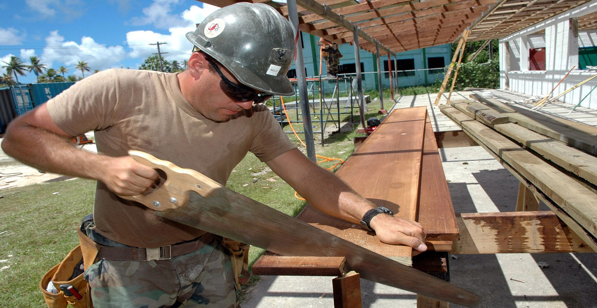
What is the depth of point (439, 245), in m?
1.512
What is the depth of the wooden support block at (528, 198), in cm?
347.7
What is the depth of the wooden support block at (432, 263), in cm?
156.2
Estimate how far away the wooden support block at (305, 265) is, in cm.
123.8
